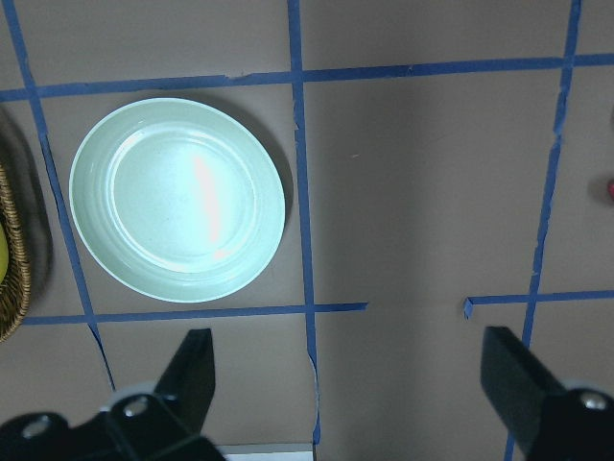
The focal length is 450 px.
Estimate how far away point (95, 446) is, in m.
0.093
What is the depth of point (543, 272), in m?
0.465
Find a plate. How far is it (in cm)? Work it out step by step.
Pixel: (177, 208)
Opposite edges: (70, 200), (283, 200)
Span in pixels = 283 - 70 = 213 px
Real span ≈ 19.6 cm
Distance = focal length · real span / span in pixels = 450 · 19.6 / 213 = 41.4 cm
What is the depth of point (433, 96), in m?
0.401
